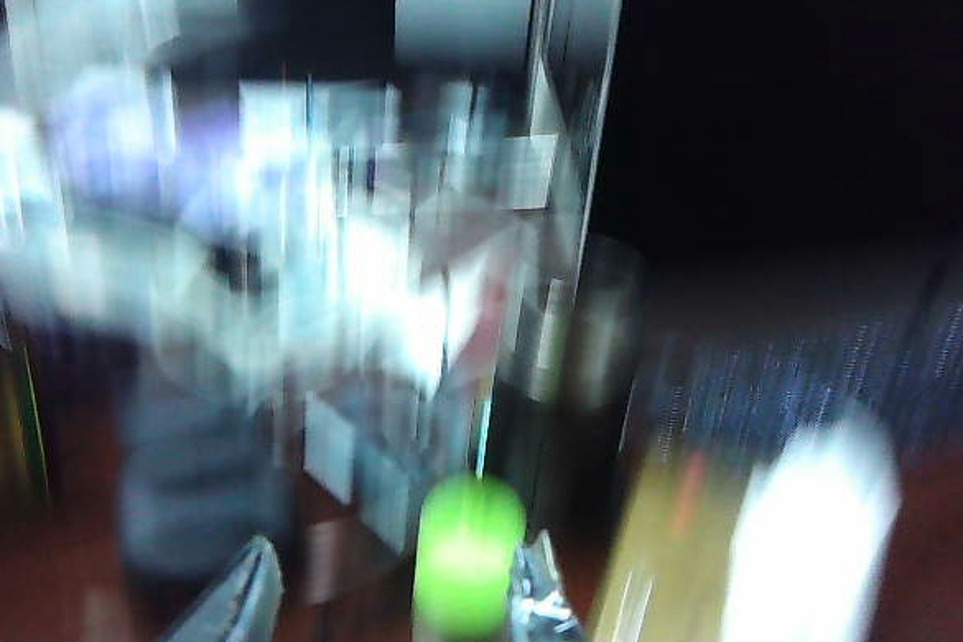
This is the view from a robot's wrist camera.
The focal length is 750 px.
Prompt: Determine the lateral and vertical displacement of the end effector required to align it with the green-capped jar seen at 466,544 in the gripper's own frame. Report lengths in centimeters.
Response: 1.0 centimeters right / 23.5 centimeters down

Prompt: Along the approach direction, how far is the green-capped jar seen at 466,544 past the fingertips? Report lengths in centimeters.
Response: Approx. 18.9 centimeters

